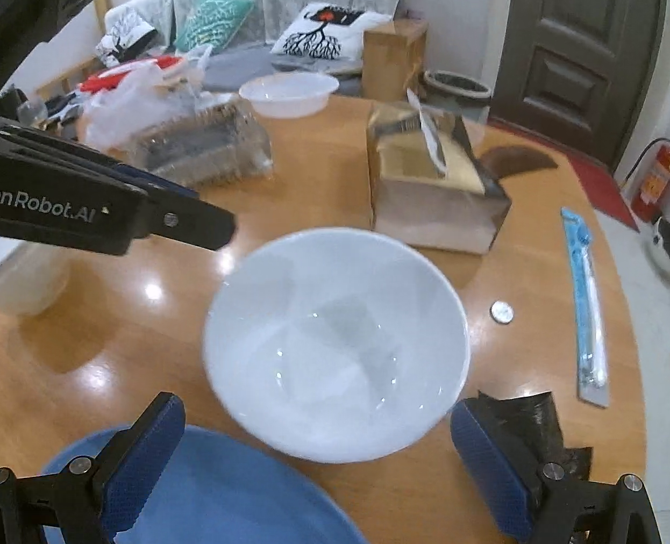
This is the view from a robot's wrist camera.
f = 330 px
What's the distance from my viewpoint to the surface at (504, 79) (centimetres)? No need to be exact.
140

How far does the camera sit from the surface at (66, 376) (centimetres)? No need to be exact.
18

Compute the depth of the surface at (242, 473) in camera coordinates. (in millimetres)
132

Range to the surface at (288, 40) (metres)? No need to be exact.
1.10

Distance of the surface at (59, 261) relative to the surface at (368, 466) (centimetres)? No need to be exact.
29

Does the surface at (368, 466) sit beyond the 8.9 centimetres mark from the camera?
yes

